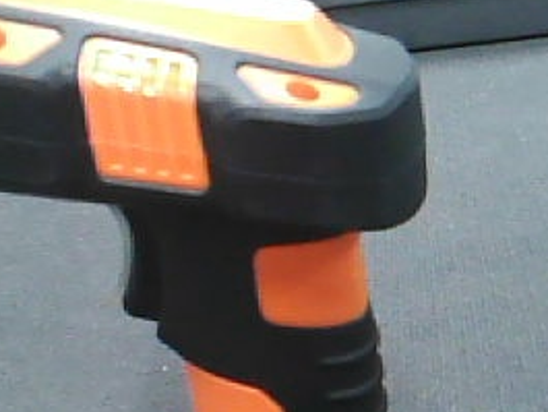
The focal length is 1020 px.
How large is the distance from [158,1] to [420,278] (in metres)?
0.27

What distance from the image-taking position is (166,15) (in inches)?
7.94

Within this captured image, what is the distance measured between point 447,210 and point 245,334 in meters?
0.30

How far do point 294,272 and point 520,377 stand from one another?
0.18m

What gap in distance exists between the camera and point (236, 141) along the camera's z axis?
0.19 meters

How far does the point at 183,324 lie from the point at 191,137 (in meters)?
0.05

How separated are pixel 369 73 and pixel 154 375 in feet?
0.76

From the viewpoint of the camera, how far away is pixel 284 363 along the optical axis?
8.85 inches

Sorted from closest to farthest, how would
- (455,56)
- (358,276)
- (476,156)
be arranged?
(358,276) < (476,156) < (455,56)

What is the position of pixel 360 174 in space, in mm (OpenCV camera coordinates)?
(17, -6, 194)

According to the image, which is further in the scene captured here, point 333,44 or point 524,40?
point 524,40

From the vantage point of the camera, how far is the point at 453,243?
472mm

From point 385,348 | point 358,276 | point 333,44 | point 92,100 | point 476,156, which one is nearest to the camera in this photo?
point 92,100

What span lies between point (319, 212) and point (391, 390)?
0.19 m

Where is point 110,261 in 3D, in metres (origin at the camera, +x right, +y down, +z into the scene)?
(-0.079, 0.027, 0.501)

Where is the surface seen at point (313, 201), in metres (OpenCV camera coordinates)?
(0.008, -0.001, 0.194)

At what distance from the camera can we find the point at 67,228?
543 millimetres

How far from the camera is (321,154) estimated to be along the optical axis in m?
0.19

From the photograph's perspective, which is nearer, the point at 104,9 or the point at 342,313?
the point at 104,9

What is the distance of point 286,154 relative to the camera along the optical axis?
19.0 centimetres

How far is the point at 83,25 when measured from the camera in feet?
0.64

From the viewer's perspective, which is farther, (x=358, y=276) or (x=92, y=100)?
(x=358, y=276)

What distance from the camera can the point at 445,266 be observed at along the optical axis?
1.485ft
